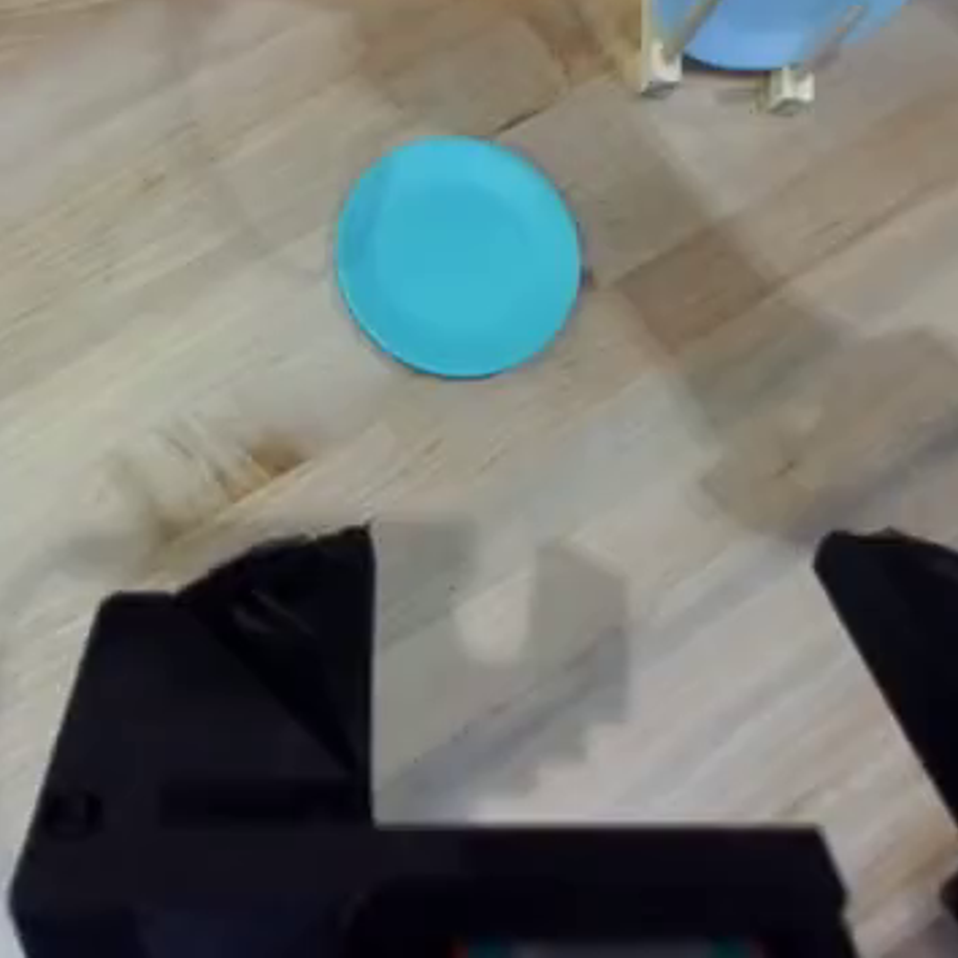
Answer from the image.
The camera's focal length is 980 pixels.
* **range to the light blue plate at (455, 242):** 460 mm
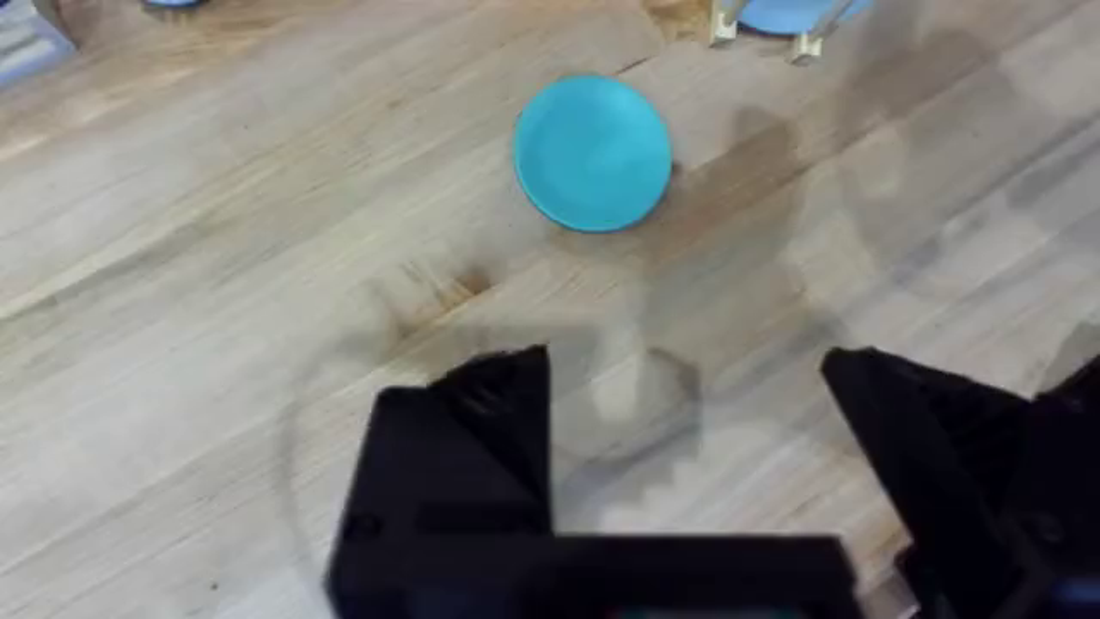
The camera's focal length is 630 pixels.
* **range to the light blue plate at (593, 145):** 453 mm
